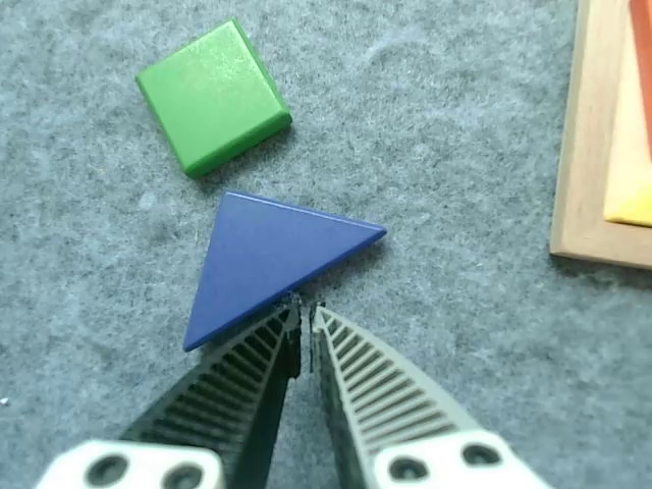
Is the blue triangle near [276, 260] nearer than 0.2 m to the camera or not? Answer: Yes
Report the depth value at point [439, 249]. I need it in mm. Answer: Approximately 132 mm
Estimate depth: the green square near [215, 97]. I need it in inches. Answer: Approximately 5.3 in
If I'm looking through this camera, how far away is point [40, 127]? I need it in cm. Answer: Approximately 14.8 cm
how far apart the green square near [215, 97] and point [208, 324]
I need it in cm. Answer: Approximately 6.5 cm
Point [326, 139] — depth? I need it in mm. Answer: Approximately 139 mm
